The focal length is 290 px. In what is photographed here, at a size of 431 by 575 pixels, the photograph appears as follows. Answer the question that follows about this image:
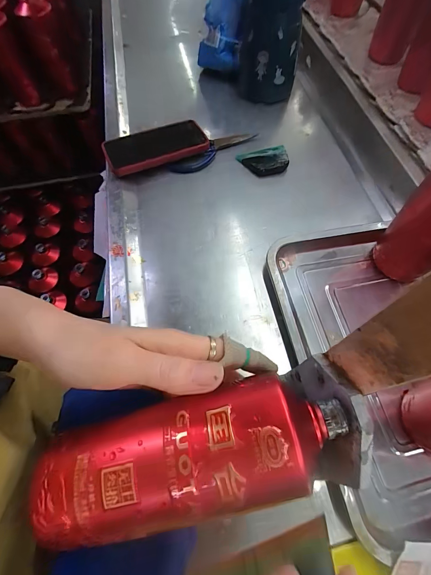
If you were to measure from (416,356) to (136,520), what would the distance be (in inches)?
7.79

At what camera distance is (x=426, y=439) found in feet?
0.943

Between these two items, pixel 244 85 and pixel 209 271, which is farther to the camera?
pixel 244 85

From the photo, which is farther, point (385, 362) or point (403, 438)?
point (403, 438)

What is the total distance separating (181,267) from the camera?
401 mm

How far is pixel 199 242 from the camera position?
16.38 inches

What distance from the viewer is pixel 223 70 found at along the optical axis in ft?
2.060

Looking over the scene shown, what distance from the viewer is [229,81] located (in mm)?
626

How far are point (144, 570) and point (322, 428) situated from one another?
176 millimetres

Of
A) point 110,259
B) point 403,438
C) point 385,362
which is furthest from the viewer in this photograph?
point 110,259

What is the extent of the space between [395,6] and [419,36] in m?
0.093

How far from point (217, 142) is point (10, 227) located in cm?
76.1

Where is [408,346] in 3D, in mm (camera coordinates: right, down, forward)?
(101, 30, 147)

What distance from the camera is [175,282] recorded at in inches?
15.37

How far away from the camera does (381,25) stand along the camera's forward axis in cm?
60.1

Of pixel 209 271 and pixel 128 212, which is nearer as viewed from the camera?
pixel 209 271

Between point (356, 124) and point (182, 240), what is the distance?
1.448 feet

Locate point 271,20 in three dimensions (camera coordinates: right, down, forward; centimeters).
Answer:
(9.8, -46.3, 48.3)

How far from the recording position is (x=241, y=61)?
23.11 inches

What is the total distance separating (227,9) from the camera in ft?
1.852

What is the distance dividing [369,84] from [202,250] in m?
0.523

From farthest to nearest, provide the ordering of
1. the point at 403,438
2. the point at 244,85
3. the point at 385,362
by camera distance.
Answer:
the point at 244,85 > the point at 403,438 > the point at 385,362

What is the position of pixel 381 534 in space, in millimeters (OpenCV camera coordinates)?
(151, 223, 261)
